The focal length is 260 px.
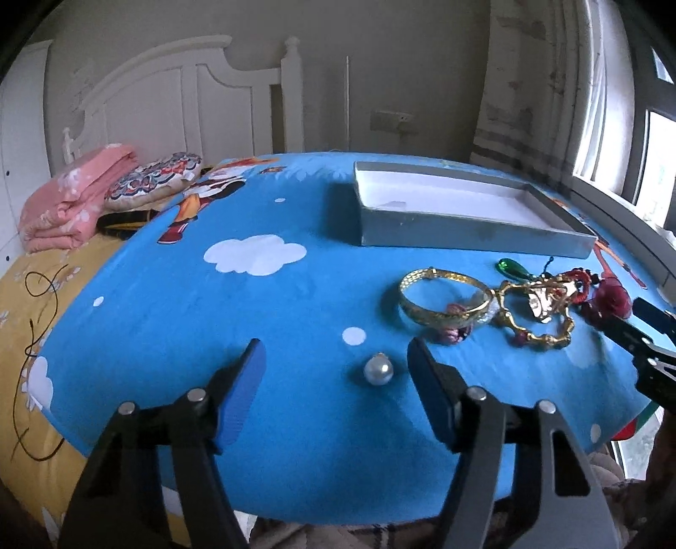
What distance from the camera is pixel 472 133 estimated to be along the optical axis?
87.1 centimetres

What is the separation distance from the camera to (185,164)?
654 mm

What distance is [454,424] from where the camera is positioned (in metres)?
0.062

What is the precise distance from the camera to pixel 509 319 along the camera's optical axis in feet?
0.450

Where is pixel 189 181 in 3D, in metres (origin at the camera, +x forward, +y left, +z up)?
(0.651, 0.441, 0.288)

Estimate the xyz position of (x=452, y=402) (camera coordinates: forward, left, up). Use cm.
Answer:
(6.7, -3.5, -3.8)

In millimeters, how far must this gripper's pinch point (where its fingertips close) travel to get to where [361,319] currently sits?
27

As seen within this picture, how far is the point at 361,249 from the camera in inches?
8.26

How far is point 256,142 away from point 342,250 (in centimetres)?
93.4

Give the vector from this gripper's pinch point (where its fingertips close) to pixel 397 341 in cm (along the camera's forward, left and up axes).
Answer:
(0.6, -3.3, 0.0)

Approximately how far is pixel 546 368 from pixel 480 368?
4.9cm

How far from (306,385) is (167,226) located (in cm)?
26.3

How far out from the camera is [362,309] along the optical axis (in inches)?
6.17

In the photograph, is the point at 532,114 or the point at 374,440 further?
the point at 532,114

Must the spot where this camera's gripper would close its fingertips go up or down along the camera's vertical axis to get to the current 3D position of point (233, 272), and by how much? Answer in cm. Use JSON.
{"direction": "up", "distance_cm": 3.9}

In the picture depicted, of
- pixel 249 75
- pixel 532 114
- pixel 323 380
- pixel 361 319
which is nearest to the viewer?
pixel 323 380

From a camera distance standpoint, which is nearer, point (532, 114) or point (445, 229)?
point (445, 229)

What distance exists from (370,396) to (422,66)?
3.666 feet

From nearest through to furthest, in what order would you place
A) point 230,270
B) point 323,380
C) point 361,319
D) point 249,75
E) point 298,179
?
1. point 323,380
2. point 361,319
3. point 230,270
4. point 298,179
5. point 249,75

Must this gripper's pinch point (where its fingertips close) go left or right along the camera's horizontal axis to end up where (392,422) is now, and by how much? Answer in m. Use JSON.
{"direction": "right", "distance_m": 0.025}

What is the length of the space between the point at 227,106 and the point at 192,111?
17.1 centimetres

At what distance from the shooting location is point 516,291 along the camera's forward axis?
0.546ft

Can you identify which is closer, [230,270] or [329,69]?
[230,270]

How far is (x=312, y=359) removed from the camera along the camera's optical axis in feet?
0.422

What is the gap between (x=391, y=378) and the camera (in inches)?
4.68

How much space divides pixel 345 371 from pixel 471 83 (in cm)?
117.0

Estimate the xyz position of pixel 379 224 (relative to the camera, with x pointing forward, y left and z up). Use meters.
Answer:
(0.199, -0.033, 0.042)
